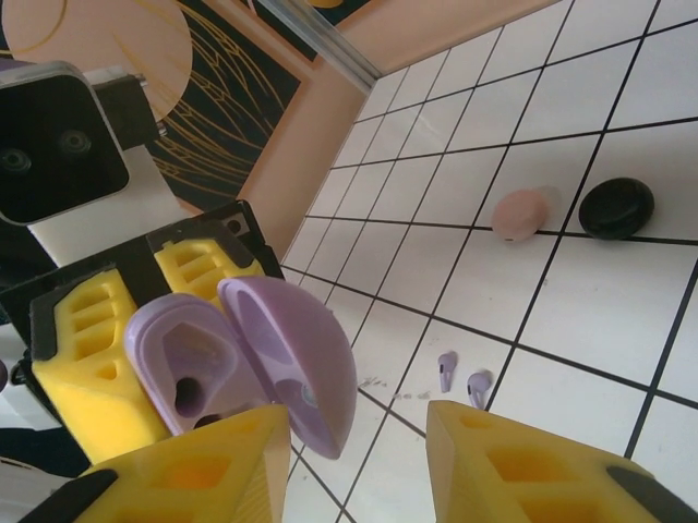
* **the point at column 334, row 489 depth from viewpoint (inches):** 17
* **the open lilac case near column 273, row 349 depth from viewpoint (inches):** 4
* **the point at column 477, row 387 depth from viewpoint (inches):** 13
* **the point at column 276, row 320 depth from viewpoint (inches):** 4
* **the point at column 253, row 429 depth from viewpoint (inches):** 3
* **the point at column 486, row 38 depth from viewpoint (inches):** 23
